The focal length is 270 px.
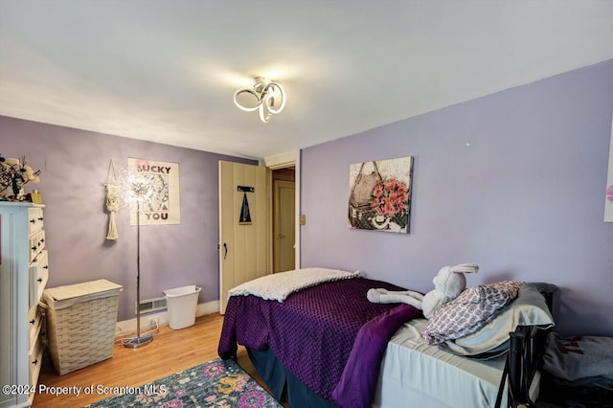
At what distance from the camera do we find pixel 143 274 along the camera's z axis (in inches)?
121

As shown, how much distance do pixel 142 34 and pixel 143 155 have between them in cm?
215

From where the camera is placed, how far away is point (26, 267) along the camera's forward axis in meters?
1.73

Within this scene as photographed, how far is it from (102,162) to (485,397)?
3549mm

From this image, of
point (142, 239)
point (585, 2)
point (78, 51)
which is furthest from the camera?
point (142, 239)

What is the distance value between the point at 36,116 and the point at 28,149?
325mm

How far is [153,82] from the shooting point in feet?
5.52

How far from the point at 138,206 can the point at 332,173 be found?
2092 millimetres

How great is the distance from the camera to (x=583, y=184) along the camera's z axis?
1506 mm

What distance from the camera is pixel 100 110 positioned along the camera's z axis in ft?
7.10

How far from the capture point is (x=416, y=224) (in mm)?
2260

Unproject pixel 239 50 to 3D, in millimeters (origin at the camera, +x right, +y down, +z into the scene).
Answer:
(-336, -776, 1345)

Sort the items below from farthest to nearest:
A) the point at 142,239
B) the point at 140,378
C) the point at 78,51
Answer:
1. the point at 142,239
2. the point at 140,378
3. the point at 78,51

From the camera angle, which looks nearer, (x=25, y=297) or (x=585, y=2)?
(x=585, y=2)

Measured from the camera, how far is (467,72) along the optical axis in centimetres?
156

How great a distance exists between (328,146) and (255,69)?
5.33 feet

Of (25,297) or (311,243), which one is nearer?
(25,297)

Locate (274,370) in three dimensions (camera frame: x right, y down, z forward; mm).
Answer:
(-246, 1275, 2043)

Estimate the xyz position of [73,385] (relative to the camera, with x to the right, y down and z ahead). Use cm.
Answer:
(-181, 141, 207)

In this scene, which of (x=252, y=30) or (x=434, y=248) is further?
(x=434, y=248)

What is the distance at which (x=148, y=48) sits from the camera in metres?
1.32

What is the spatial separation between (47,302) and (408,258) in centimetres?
311

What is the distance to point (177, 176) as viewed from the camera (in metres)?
3.29
